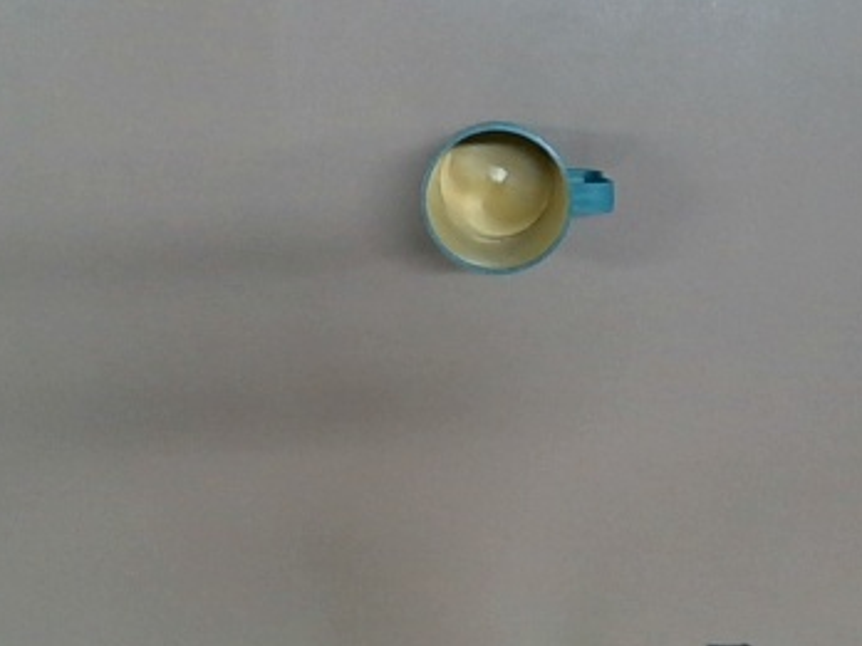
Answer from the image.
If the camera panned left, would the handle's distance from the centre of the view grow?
yes
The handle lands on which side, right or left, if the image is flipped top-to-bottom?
right
